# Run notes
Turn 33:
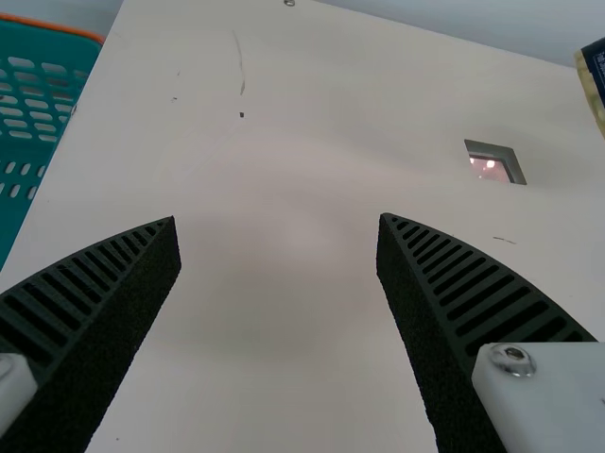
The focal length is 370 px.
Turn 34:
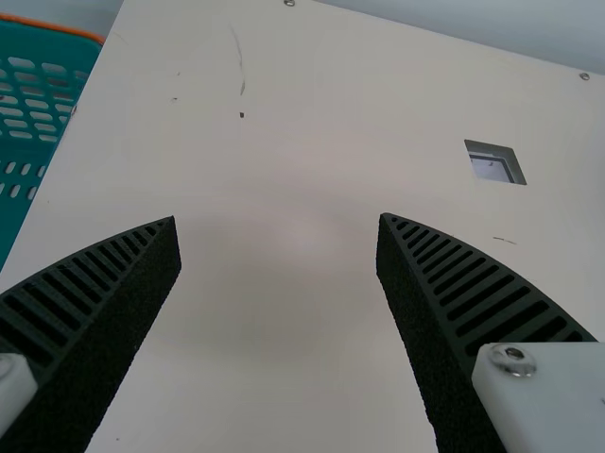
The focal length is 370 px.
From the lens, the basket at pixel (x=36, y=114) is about forty-six centimetres away.
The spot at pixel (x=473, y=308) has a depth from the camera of nine centimetres.
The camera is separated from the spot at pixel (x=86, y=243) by twenty-four centimetres.
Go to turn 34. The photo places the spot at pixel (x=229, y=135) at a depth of thirty-two centimetres.
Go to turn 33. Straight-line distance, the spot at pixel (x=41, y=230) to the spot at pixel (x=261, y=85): twenty-two centimetres.
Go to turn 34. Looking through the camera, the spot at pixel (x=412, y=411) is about twenty-four centimetres away.
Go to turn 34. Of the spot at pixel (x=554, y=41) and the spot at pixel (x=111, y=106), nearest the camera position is the spot at pixel (x=111, y=106).
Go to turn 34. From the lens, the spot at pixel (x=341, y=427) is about twenty-two centimetres away.
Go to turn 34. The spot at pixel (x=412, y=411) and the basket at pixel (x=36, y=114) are fifty-three centimetres apart.
